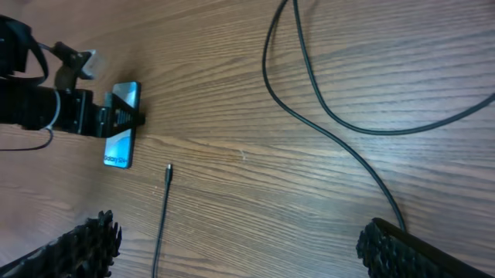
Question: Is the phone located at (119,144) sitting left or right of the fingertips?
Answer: left

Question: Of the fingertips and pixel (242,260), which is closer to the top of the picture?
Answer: the fingertips

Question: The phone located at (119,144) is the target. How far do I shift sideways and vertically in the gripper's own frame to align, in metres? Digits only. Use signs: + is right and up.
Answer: -0.229, -0.126

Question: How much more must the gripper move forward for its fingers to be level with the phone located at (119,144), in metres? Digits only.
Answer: 0.331

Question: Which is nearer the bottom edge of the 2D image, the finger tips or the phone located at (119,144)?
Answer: the finger tips

